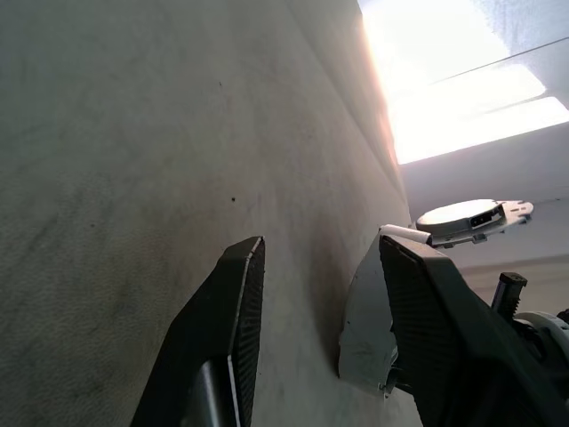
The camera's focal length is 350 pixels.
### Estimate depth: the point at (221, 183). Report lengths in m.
Somewhere near 0.155 m.

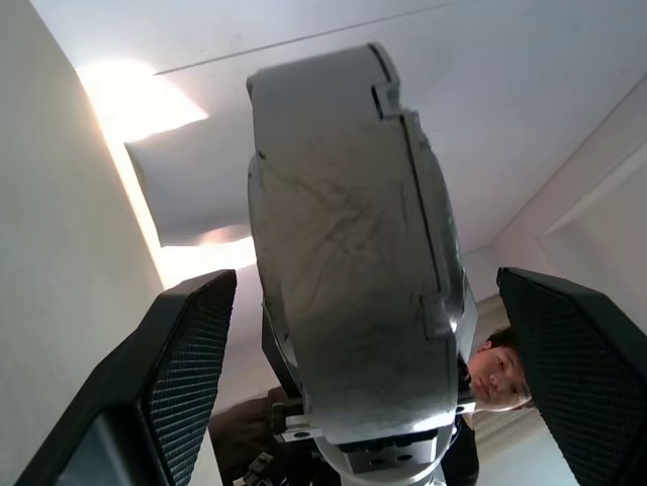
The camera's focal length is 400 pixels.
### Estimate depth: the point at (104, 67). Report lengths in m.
Somewhere near 0.743 m.

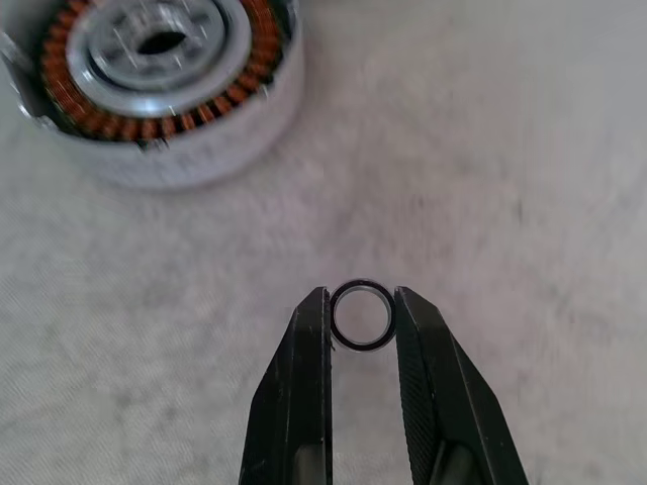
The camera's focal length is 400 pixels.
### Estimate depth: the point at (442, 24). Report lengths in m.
Somewhere near 0.171 m.

